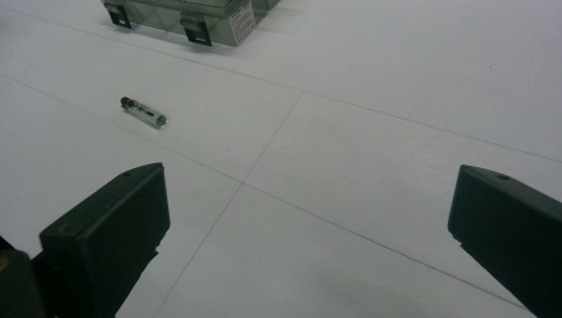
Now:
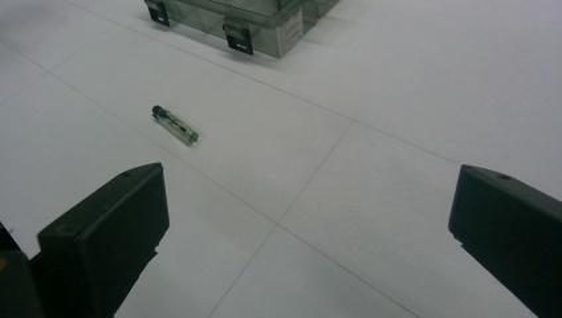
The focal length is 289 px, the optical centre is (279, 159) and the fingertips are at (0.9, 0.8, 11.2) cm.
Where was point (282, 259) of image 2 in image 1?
[249, 210]
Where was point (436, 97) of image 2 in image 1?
[375, 66]
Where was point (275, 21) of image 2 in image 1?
[226, 11]
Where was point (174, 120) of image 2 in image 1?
[141, 107]
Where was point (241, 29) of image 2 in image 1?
[197, 22]
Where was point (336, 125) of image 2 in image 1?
[288, 96]
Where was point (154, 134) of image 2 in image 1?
[124, 122]
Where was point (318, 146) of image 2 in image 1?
[274, 115]
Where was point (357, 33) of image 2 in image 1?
[304, 20]
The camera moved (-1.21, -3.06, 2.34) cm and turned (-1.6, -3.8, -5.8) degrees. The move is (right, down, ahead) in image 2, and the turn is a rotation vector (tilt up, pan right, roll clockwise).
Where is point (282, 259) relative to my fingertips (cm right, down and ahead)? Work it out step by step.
Match in image 1: (249, 210)
Lens distortion: small
Without the rotation = (249, 210) rotated by (1.6, 3.8, 5.8) degrees = (264, 199)
Parallax in y = 199 − 259 = -60 px
Pixels from centre = 199 − 159 = 40 px
Depth = (focal length × move down − pixels from centre × move ahead) ÷ parallax = (289 × (-3.06) − 40 × 2.34) ÷ (-60) = (-884.34 − 93.6) ÷ (-60) = -977.94 ÷ (-60) = 16.3 cm
Right of the camera = (x − centre x) × depth ÷ focal length = (282 − 279) × 16.3 ÷ 289 = 0.2 cm
Down from the camera = (y − centre y) × depth ÷ focal length = (259 − 159) × 16.3 ÷ 289 = 5.6 cm
From the fingertips = (right, down, depth) − fingertips = (0.2, 5.6, 16.3) − (0.9, 0.8, 11.2) = (-0.7, 4.8, 5.1) cm
Is that point where the fingertips would close? no
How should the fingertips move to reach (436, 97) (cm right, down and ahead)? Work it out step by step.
Match in image 1: (375, 66)
Lens distortion: small
Without the rotation = (375, 66) rotated by (1.6, 3.8, 5.8) degrees = (408, 66)
Parallax in y = 66 − 97 = -31 px
Pixels from centre = 66 − 159 = -93 px
Depth = (focal length × move down − pixels from centre × move ahead) ÷ parallax = (289 × (-3.06) − (-93) × 2.34) ÷ (-31) = (-884.34 − (-217.62)) ÷ (-31) = -666.72 ÷ (-31) = 21.5 cm
Right of the camera = (x − centre x) × depth ÷ focal length = (436 − 279) × 21.5 ÷ 289 = 11.7 cm
Down from the camera = (y − centre y) × depth ÷ focal length = (97 − 159) × 21.5 ÷ 289 = -4.6 cm
From the fingertips = (right, down, depth) − fingertips = (11.7, -4.6, 21.5) − (0.9, 0.8, 11.2) = (10.8, -5.4, 10.3) cm
Is that point where the fingertips would close? no
